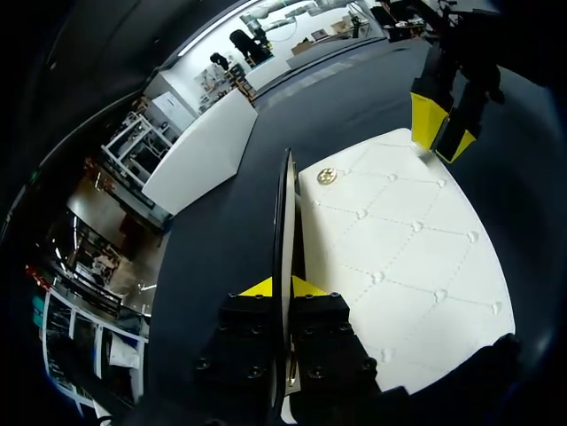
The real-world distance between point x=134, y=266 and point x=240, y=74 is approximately 5.48 m.
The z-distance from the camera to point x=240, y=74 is 4.00 m.
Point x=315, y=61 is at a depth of 0.93 m.
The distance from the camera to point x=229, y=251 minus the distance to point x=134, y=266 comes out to -2.79 m.
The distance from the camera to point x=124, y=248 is 2.99 m.
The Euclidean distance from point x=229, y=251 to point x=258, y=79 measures 1.41 m.
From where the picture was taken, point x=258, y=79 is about 1.18 m away.
